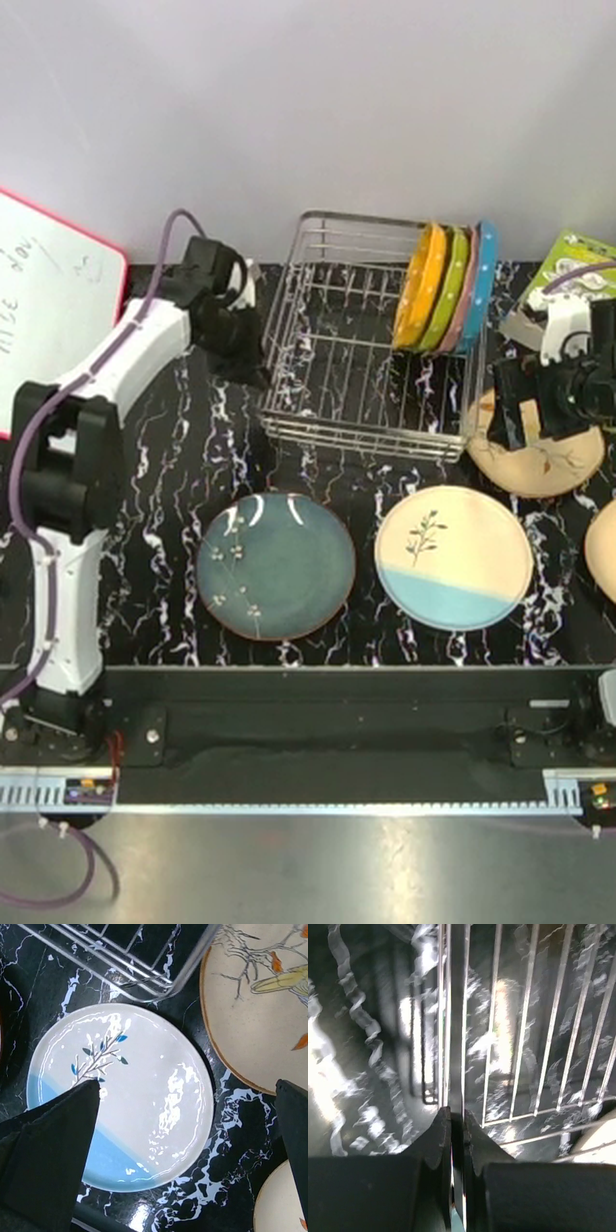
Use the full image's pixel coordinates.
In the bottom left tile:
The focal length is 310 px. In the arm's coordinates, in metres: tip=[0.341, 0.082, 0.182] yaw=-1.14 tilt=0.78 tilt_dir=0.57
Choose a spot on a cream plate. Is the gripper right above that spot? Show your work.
Cream plate: pixel (131, 1091)
Where the gripper would land: (211, 1049)
Gap right in the image ≈ -0.085 m
Gap up in the image ≈ -0.046 m
Image right, in the arm's axes = (cos(yaw), sin(yaw)) = (cos(-1.14), sin(-1.14)) = (0.418, -0.909)
Image up, in the arm's axes = (-sin(yaw), cos(yaw)) = (0.909, 0.418)
Move = gap right × image right + gap up × image up = -0.085 × (0.418, -0.909) + (-0.046) × (0.909, 0.418) = (-0.077, 0.058) m
Goal = tip + move = (0.341, 0.082) + (-0.077, 0.058) = (0.264, 0.140) m
Distance to move = √((-0.077)² + 0.058²) = 0.096 m
Lined up (within 0.02 m)? 0.096 ≥ 0.02, so no
